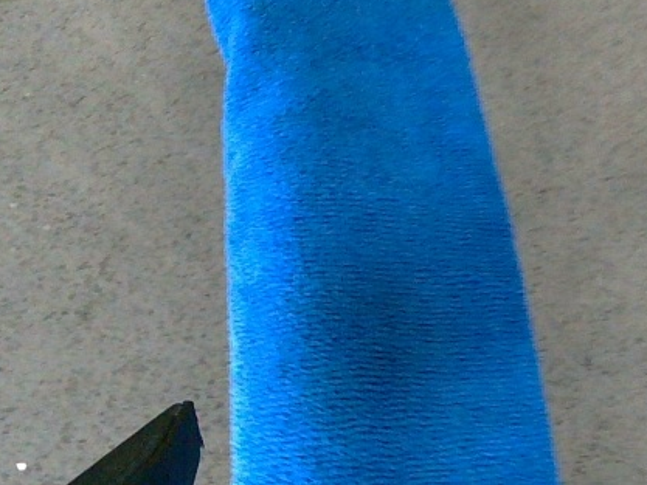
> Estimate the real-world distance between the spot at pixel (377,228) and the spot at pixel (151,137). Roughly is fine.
About 27 centimeters, straight-line.
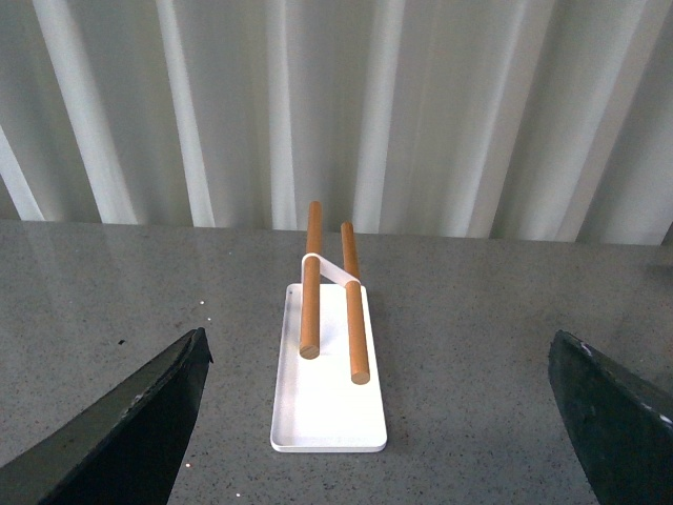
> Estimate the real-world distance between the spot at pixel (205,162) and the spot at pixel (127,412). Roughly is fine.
About 63 centimeters, straight-line.
